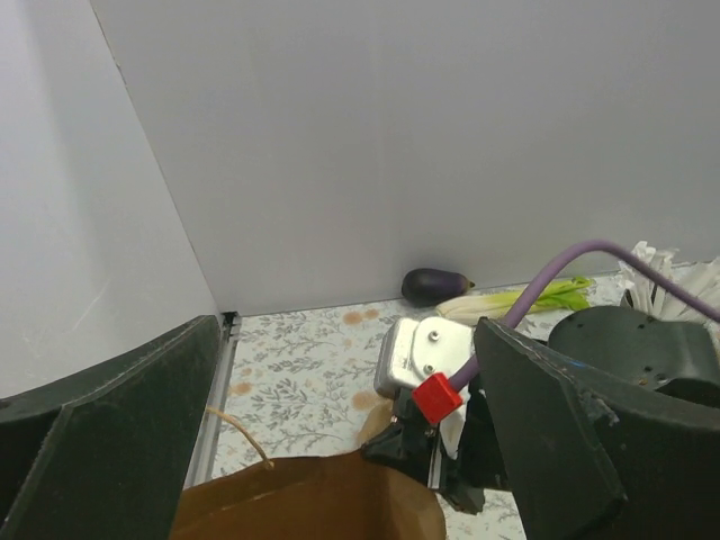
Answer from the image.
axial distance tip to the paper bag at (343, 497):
1.5 cm
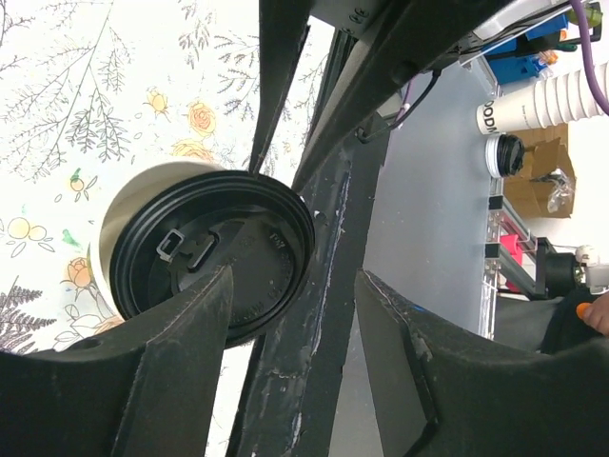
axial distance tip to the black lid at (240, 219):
4.1 cm
